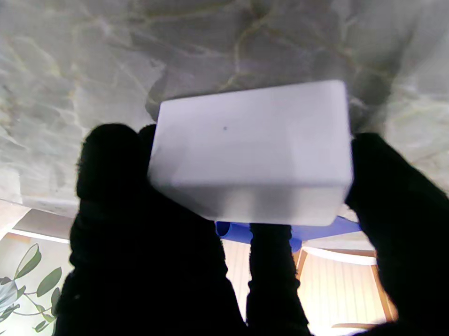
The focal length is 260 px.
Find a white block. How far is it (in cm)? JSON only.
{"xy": [251, 165], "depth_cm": 6.4}
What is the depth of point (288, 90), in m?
0.071
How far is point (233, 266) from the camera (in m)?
0.464
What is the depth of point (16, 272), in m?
0.491
